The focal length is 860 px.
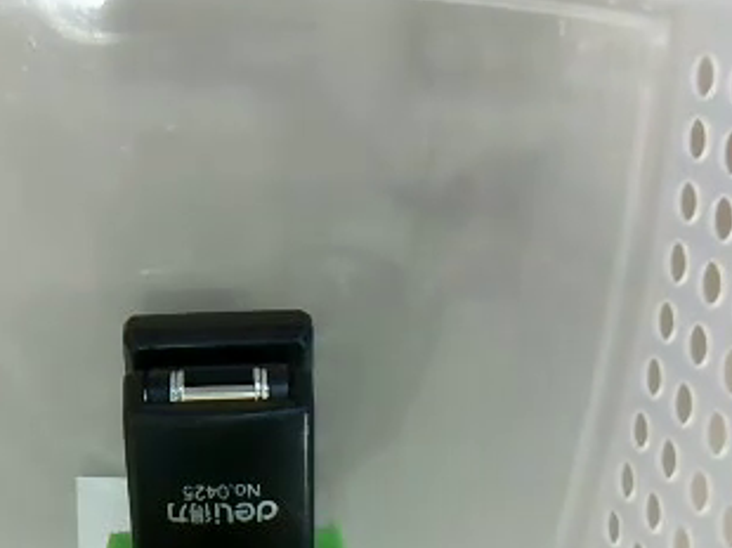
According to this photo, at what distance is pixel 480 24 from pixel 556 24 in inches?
0.58

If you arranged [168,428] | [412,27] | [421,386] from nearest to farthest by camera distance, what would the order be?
[168,428], [412,27], [421,386]

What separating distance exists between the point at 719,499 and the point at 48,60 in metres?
0.141

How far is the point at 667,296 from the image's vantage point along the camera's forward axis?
16.1 centimetres

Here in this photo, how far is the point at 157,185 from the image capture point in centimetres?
14.8

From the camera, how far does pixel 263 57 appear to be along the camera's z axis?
145 mm

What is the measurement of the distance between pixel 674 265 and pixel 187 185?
0.305 feet

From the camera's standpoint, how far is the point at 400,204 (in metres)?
0.158

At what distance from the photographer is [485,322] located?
16.8 cm

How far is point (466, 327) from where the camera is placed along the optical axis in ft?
0.550

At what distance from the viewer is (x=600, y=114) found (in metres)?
0.159

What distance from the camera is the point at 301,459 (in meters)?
0.128

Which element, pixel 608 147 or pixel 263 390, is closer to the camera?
pixel 263 390

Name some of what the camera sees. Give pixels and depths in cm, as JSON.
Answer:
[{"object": "stapler", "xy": [216, 492], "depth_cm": 12.5}]

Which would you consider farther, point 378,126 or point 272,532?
point 378,126

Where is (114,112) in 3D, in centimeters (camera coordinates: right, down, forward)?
(-4.3, -2.9, 14.3)

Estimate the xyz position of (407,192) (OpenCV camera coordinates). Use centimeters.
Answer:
(0.8, -1.5, 15.7)
